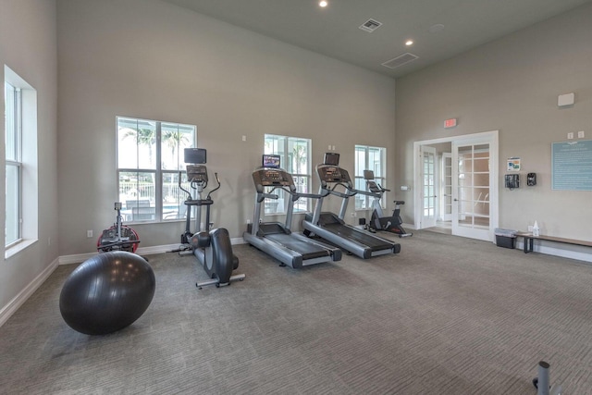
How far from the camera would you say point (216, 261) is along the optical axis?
356cm

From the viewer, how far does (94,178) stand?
465 centimetres

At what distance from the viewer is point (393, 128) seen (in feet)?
28.2

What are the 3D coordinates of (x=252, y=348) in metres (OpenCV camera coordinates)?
(-0.37, 1.28, 2.29)

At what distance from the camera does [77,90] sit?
4500 millimetres

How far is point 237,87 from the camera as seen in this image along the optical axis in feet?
19.4

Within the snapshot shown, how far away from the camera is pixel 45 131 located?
3.93 metres

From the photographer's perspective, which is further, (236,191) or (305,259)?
(236,191)

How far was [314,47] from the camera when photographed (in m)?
6.71

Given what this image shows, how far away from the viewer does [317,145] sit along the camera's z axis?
7.05m

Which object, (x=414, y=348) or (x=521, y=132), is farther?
(x=521, y=132)

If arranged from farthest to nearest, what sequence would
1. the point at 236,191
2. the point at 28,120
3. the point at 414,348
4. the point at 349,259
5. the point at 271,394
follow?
the point at 236,191 > the point at 349,259 > the point at 28,120 > the point at 414,348 > the point at 271,394

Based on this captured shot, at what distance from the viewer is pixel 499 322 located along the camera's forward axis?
2.72 metres

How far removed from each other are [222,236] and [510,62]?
7.11m

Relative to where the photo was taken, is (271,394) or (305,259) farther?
(305,259)

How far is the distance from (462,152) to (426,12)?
11.7 ft

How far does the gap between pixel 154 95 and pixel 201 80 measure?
3.23 ft

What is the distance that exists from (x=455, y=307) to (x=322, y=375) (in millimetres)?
1930

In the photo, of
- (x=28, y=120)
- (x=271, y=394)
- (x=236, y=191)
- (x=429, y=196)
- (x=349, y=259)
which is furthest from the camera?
(x=429, y=196)

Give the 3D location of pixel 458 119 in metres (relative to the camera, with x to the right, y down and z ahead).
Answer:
(4.18, -2.00, 6.95)

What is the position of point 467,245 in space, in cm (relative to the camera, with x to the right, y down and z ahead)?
(386, 108, 607)

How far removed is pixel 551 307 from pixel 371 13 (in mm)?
5537

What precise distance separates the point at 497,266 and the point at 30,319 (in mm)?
6313
